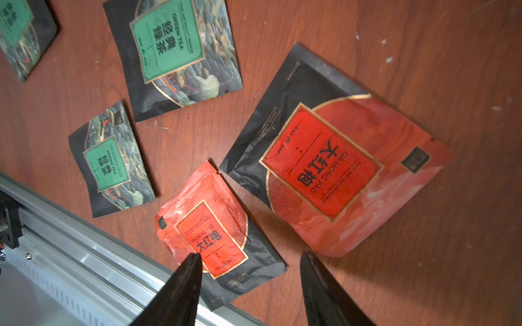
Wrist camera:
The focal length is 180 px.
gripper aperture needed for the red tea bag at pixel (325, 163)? I'd say 9.1 cm.
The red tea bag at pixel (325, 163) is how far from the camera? Maybe 9.9 cm.
